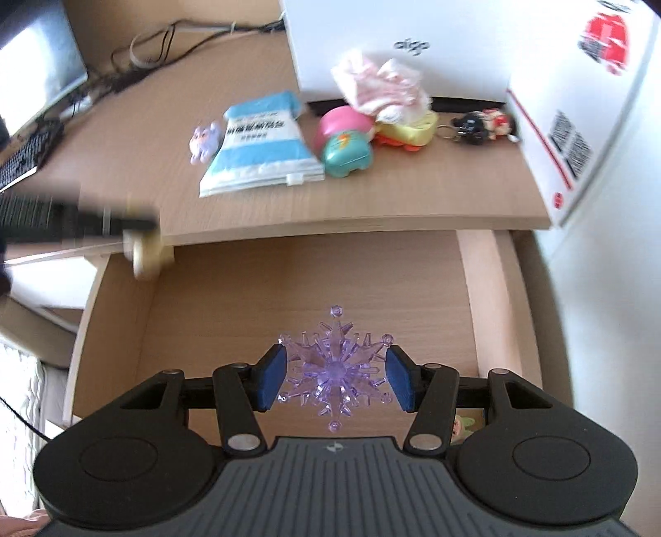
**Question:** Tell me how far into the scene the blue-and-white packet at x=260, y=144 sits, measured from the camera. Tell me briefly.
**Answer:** Approximately 207 millimetres.

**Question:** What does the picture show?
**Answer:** A black gripper with blue fingertips holds a translucent purple spiky object in front of an open wooden drawer.

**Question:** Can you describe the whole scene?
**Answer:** A wooden desk holds a blue-and-white packet, some colorful toys and white boxes, with part of a monitor and keyboard at the left. Below the desktop, a drawer is pulled open. In front of it, a gripper holds a spiky, see-through purple object, and another dark gripper-like device is blurred at the left.

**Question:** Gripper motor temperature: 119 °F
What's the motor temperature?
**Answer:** The gripper motor temperature is 119 °F.

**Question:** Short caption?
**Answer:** Gripper holding a purple spiky ornament

